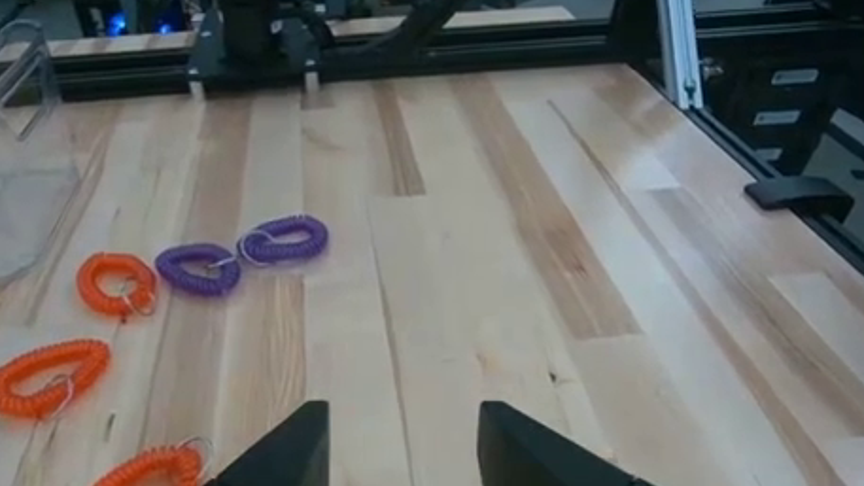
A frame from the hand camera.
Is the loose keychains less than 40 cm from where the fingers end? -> Yes.
